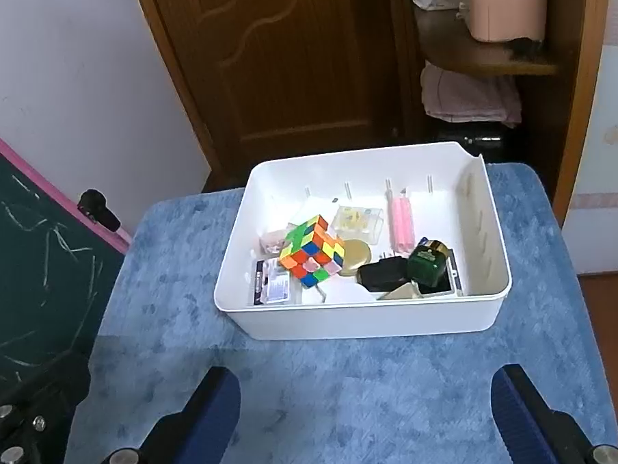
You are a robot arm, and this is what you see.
Quick check: width of the colourful puzzle cube (centimetres)? Format: JSON

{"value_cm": 6.7}

How far back from the lens is the colourful puzzle cube (centimetres)? Format: JSON

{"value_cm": 47.2}

